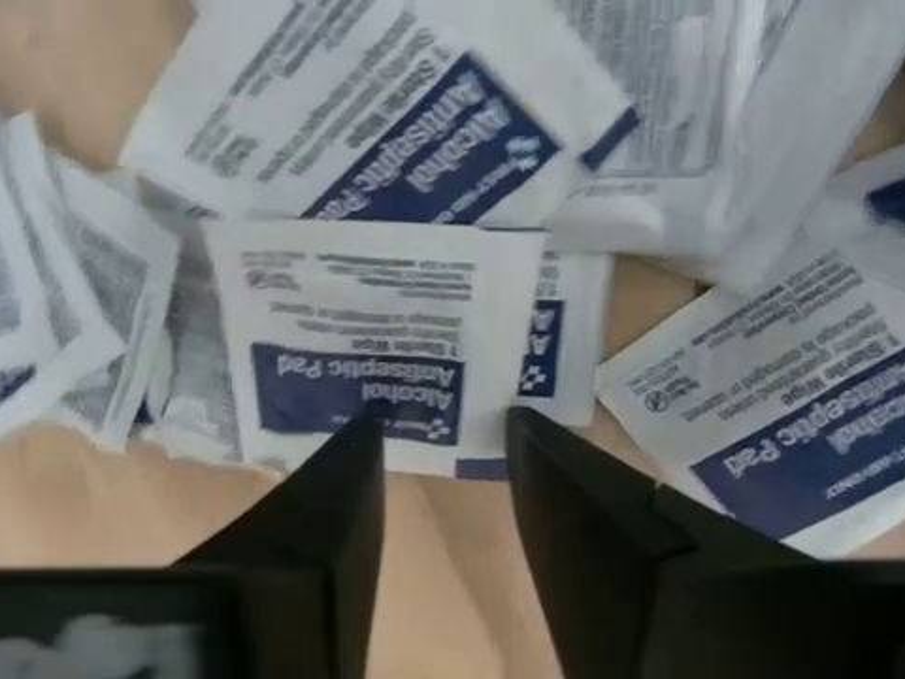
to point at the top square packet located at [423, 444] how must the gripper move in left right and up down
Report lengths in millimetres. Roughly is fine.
left: 6; down: 0
